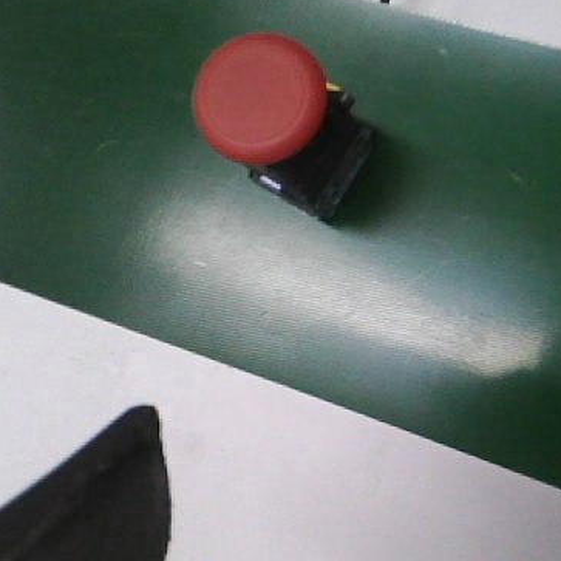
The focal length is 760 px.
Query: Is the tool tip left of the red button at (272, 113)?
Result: no
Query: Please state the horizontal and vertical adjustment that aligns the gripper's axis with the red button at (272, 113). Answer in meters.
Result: left 0.031, up 0.037
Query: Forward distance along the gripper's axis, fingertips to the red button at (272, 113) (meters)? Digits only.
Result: 0.082
